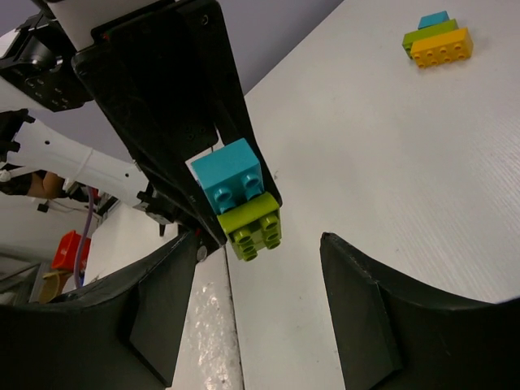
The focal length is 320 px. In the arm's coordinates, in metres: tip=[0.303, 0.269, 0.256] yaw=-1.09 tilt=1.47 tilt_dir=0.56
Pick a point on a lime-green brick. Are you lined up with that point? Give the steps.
Lime-green brick: at (253, 227)
Where the gripper would land if lowered vertically: (429, 323)
Error right in the image ≈ -0.017 m
Error up in the image ≈ 0.018 m
Image right, in the arm's axes = (cos(yaw), sin(yaw)) = (cos(-1.09), sin(-1.09)) = (0.462, -0.887)
Image up, in the arm's axes = (-sin(yaw), cos(yaw)) = (0.887, 0.462)
Move = error right × image right + error up × image up = -0.017 × (0.462, -0.887) + 0.018 × (0.887, 0.462) = (0.008, 0.023) m
Goal = tip + move = (0.303, 0.269) + (0.008, 0.023) = (0.311, 0.292) m
Length of the move = √(0.008² + 0.023²) = 0.024 m
Lined up (within 0.02 m)? 0.024 ≥ 0.02, so no
